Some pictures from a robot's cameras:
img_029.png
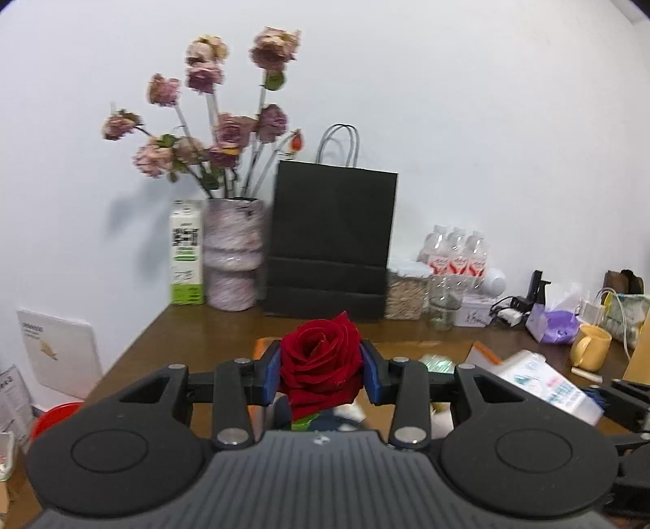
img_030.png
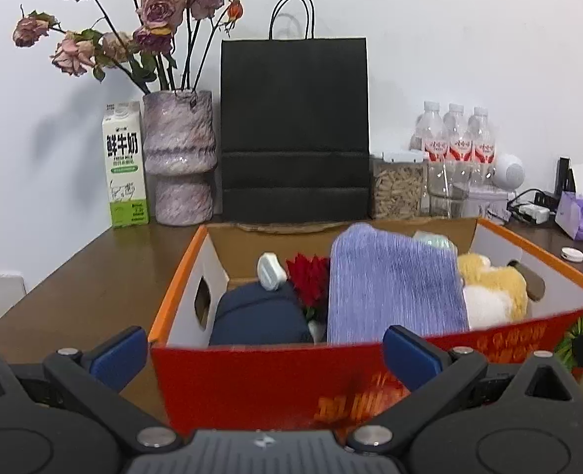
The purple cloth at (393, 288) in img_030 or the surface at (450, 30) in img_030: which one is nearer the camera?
purple cloth at (393, 288) in img_030
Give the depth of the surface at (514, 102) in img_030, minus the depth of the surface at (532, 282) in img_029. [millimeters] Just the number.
-105
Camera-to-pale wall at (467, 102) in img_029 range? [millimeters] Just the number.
652
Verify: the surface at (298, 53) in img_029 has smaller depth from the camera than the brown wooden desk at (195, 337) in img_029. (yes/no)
No
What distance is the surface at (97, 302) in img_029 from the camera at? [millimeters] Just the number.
712
